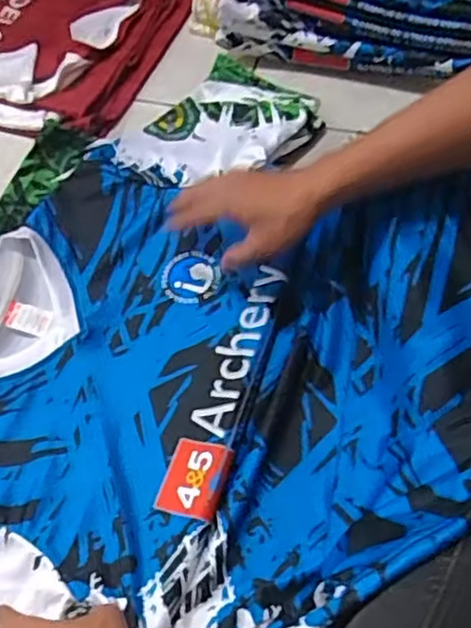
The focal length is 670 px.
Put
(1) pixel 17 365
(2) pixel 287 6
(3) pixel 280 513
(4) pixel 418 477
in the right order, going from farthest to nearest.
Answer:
1. (2) pixel 287 6
2. (1) pixel 17 365
3. (3) pixel 280 513
4. (4) pixel 418 477

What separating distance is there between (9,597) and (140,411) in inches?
7.94

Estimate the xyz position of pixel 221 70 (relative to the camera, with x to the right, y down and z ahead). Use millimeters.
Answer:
(-17, -302, 869)

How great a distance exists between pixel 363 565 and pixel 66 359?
1.228 ft

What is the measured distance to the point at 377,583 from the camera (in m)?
0.438

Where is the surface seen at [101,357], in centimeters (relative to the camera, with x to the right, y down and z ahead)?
(-13.6, 4.6, 69.1)

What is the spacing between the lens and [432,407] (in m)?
0.565

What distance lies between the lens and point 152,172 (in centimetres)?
79.7

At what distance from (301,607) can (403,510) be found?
0.135m

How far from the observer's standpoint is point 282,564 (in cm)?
57.8

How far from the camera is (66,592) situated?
0.543 meters

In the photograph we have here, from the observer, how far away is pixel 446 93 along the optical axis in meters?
0.534

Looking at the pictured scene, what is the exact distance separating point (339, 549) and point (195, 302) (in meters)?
0.303

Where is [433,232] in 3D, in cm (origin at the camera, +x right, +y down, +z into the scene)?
(17.1, -7.0, 58.6)

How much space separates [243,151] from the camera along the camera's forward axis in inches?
31.16

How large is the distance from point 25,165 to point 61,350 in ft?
0.845

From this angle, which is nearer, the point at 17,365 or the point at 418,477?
the point at 418,477

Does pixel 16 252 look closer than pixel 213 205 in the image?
No

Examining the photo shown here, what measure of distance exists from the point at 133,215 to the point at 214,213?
0.504 ft

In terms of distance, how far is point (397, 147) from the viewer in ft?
1.842

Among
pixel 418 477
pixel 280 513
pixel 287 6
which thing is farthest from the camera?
pixel 287 6

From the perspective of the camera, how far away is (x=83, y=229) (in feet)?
2.530
